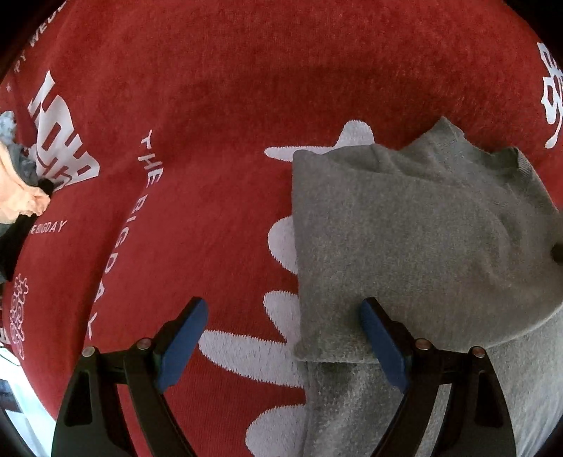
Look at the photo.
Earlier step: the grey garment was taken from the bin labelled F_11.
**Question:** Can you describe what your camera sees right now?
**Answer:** A grey garment is folded over on a red cloth printed with white petal shapes and lettering. Black gripper fingers with blue tips reach in from the bottom edge. Part of something peach-coloured, with blue and black beside it, shows at the left edge.

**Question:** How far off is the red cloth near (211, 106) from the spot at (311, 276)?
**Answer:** Approx. 188 mm

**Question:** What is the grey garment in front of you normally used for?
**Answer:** Wearing as clothing

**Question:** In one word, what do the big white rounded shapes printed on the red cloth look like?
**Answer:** Petals

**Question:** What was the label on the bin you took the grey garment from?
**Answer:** F_11

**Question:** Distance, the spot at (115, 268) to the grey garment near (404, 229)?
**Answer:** Approx. 254 mm

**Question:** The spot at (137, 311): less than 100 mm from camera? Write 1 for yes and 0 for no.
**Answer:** 0

